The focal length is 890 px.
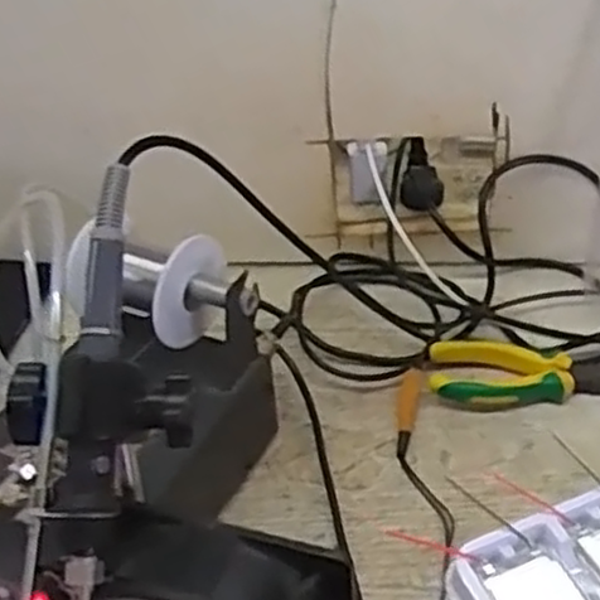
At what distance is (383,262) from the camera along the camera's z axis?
27.16 inches

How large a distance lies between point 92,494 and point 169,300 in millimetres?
176

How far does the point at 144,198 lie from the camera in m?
0.617

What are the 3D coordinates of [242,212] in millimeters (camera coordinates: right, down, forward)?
(-38, -62, 645)

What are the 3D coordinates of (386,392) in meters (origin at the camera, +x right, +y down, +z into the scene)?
(0.059, 0.062, 0.590)

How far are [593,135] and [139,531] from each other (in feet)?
1.331

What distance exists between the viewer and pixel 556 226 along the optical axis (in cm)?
65.5

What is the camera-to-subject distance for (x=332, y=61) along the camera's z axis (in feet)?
1.970

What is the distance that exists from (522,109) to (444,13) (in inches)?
3.35

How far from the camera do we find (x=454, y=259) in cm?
68.7

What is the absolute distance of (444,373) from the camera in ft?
1.951

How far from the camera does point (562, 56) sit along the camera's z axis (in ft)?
1.894

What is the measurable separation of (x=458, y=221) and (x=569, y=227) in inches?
3.39

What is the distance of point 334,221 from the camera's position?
0.679 m

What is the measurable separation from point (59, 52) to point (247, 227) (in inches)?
6.56

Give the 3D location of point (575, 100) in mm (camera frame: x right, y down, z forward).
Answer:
(188, -136, 589)

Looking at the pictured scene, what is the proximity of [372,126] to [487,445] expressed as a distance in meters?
0.238

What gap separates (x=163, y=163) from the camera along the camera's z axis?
591 millimetres
